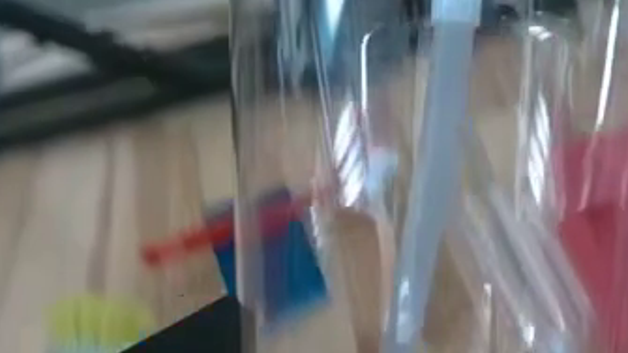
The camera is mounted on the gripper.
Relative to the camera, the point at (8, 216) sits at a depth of 56.3 centimetres.
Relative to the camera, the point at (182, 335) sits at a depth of 8.9 centimetres.
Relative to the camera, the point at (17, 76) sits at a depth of 63.2 centimetres.
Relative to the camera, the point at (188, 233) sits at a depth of 49.7 centimetres.
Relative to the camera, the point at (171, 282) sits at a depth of 46.8 centimetres.
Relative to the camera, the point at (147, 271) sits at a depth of 48.4 centimetres.
